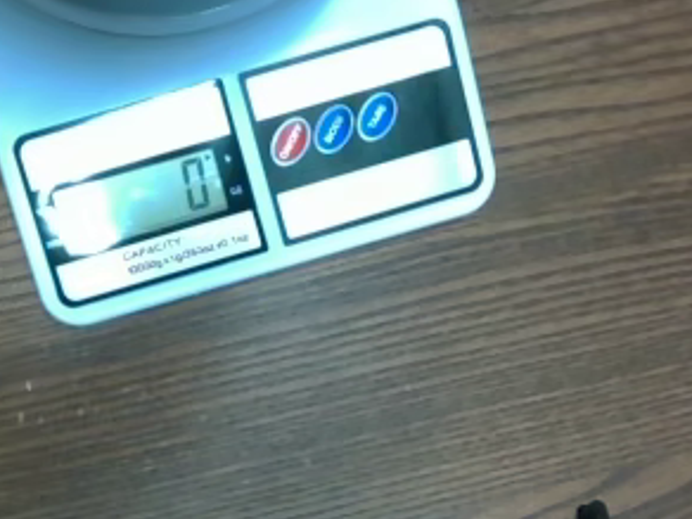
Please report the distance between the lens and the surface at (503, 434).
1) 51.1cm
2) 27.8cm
2
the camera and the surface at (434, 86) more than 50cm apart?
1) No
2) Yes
1
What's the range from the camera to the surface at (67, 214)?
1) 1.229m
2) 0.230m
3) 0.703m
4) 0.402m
2
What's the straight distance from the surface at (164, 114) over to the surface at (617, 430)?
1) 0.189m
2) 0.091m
1
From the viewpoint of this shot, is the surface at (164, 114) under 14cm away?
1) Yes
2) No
2
